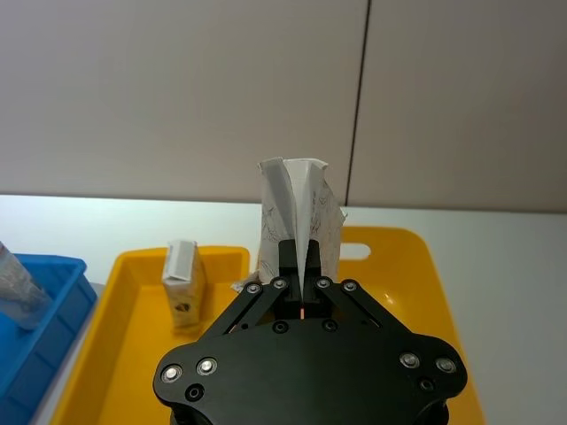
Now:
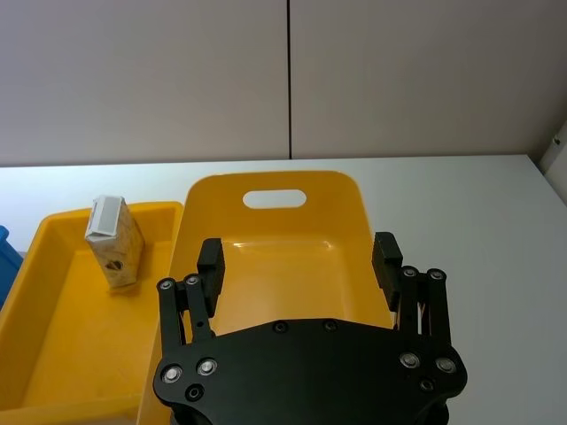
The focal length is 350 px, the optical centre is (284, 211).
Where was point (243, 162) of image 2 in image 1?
hidden
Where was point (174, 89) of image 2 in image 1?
[245, 137]
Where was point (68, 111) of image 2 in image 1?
[143, 150]
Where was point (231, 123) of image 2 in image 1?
hidden
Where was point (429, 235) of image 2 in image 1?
[491, 294]
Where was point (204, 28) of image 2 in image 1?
[281, 85]
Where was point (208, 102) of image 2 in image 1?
[275, 149]
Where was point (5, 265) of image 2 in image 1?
[80, 296]
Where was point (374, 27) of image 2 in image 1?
[447, 90]
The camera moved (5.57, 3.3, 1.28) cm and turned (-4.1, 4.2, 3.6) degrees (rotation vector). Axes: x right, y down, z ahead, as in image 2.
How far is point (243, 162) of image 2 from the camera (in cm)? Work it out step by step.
In image 1: hidden, so can't triangulate
Depth ~ 64.3 cm
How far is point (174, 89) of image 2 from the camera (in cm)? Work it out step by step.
In image 1: (245, 137)
Lens distortion: small
Corrected for the turn = (245, 137) rotated by (4.1, -4.2, -3.6) degrees = (212, 113)
Disparity in x = 212 - 174 = 38 px
Pixels from centre = 212 - 284 = -72 px
Depth = (focal length * move right - pixels from centre * move ahead) / disparity = (350 * 5.57 - (-72) * 1.28) / 38 = (1949.5 - (-92.16)) / 38 = 2041.66 / 38 = 53.7 cm
